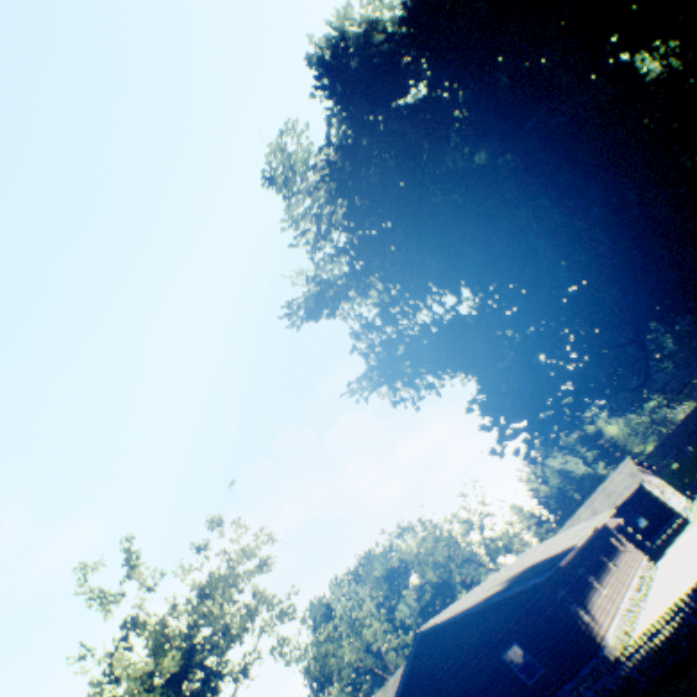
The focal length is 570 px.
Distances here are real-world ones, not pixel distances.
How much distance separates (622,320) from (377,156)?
1187 cm

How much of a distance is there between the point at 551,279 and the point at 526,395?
5.60m

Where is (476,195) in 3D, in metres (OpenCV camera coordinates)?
(5.18, -6.21, 24.74)

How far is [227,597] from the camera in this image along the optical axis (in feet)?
91.2

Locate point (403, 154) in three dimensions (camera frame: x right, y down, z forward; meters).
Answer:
(2.37, -8.75, 27.30)

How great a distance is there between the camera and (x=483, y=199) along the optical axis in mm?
22789

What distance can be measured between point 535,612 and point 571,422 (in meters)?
8.41

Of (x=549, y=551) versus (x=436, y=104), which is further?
(x=549, y=551)

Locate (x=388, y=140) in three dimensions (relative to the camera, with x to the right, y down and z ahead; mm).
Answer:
(1597, -8731, 25363)

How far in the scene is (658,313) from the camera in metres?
23.9

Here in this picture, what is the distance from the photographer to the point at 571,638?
23.3m

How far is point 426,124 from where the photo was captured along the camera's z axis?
74.5ft

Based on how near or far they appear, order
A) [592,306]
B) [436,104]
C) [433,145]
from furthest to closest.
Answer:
[433,145], [436,104], [592,306]

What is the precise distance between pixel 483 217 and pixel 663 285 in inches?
329

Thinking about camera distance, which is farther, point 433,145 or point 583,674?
point 433,145

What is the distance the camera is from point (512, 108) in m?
23.9

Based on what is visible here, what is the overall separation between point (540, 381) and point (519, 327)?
4.23 metres

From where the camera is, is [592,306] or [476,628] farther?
[476,628]

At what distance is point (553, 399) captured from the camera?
2816cm

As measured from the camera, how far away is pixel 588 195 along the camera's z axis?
78.3ft

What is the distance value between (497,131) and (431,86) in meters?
3.19

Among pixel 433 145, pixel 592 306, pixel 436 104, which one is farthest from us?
pixel 433 145

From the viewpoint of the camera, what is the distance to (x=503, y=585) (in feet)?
88.7
